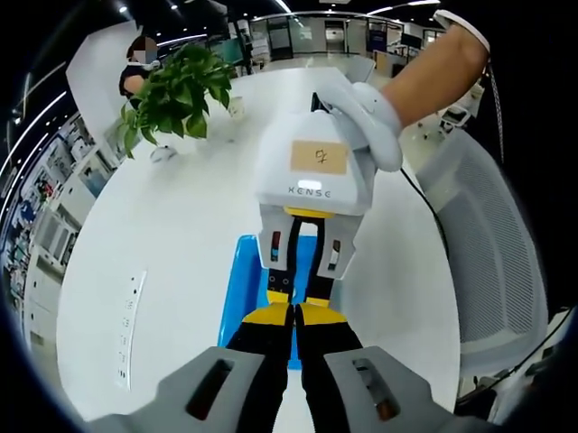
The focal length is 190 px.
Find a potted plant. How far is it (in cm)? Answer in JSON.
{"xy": [173, 107], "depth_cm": 34.6}
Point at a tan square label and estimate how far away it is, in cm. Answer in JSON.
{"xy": [313, 157], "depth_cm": 8.4}
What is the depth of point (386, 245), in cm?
28.3
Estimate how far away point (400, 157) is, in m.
0.082
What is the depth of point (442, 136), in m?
1.728
